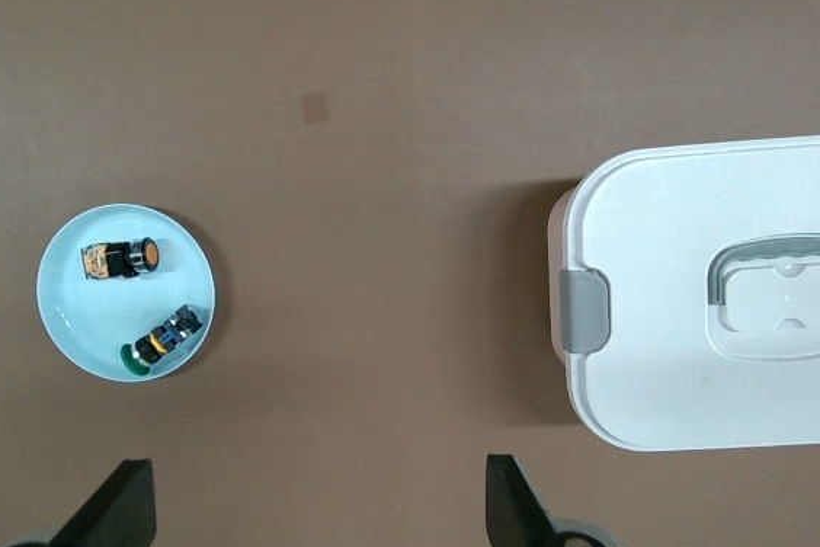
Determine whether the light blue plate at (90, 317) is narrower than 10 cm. no
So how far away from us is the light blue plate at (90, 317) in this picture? ~23.4 in
